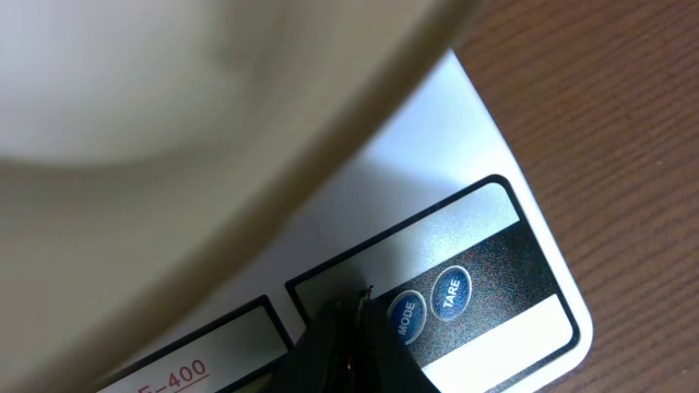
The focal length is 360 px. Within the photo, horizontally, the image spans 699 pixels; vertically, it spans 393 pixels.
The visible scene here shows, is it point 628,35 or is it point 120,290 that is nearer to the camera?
point 120,290

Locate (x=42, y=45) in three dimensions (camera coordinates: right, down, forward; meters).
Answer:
(-0.094, -0.046, 0.106)

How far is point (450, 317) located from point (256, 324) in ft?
0.174

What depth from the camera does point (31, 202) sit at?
9.8cm

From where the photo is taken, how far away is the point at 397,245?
0.321 ft

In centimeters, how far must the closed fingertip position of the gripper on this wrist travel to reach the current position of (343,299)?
0.6

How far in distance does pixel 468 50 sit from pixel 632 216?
0.081m

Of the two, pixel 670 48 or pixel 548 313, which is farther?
pixel 670 48

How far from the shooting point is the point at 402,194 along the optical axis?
98mm

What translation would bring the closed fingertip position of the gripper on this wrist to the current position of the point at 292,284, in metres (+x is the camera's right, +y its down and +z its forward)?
(-0.015, -0.010, 0.000)

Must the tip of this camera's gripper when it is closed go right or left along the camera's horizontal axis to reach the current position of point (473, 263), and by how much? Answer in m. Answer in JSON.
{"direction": "right", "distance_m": 0.034}

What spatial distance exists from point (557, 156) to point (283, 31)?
100 mm

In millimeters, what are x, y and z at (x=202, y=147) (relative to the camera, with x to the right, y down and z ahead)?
(-44, -14, 103)

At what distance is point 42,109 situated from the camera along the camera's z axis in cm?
10.3

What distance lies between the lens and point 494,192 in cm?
9.9

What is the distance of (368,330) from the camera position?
0.077 metres

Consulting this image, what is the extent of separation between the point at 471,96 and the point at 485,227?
1.48 inches

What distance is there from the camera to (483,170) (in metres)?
0.100

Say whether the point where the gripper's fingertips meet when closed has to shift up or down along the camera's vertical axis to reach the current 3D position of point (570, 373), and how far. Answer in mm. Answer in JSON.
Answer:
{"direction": "down", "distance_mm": 24}

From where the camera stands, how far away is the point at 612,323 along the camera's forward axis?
11.6 centimetres

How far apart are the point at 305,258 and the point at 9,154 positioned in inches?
3.55

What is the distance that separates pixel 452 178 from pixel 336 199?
3.3 centimetres

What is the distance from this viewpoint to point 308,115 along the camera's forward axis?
10.4 cm

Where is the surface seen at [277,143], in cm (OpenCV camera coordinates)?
(-2.2, -1.5, 10.3)

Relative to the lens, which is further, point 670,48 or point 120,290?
point 670,48
